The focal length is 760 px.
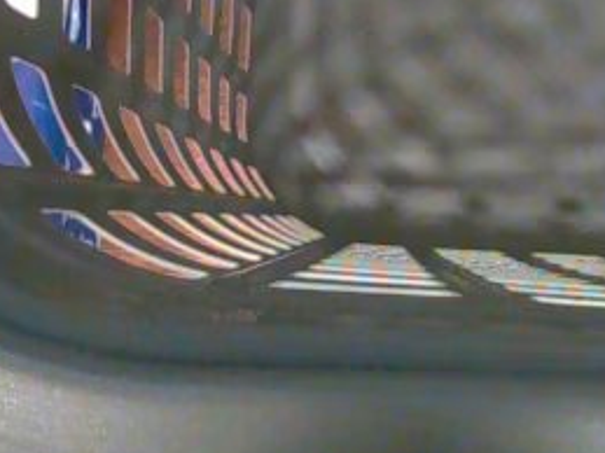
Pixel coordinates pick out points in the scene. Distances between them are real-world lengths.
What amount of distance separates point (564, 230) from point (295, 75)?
12.6 centimetres

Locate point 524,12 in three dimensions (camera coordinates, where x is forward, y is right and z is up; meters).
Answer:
(0.314, 0.091, 0.088)

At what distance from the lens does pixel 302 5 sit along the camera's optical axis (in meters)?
0.322

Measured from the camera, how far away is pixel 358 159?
0.316 m

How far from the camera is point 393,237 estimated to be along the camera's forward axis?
0.313 m

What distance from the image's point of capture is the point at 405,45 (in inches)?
12.51

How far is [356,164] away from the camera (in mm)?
317

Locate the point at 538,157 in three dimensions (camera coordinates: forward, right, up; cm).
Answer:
(31.0, 9.5, 2.8)

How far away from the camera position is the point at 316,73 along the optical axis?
0.320m

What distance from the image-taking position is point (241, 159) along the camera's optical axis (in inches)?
11.80

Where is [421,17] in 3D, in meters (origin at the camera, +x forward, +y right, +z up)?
(0.318, 0.049, 0.087)

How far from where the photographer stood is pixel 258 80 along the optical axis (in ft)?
1.051

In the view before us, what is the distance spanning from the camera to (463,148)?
0.313m
